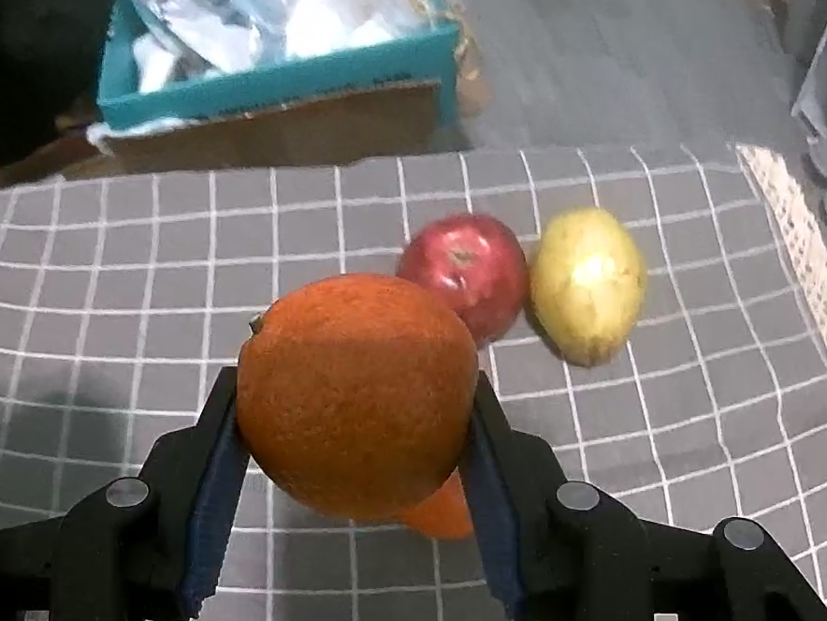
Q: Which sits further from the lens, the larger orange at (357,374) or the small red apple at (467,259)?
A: I think the small red apple.
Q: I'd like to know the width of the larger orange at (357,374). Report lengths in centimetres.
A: Around 4.0 cm across.
